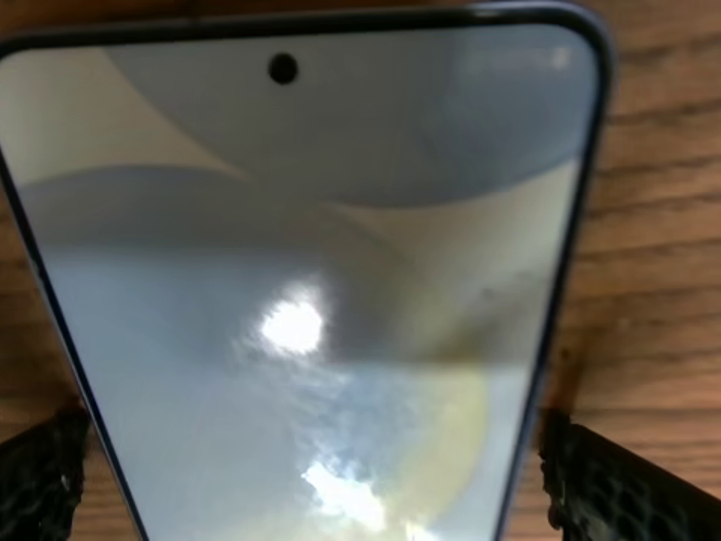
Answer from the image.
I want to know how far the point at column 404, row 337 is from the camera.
approx. 77mm
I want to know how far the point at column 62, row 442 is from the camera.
approx. 84mm
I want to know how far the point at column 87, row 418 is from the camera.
approx. 91mm
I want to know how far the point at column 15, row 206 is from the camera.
approx. 61mm
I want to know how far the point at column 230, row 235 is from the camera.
approx. 67mm
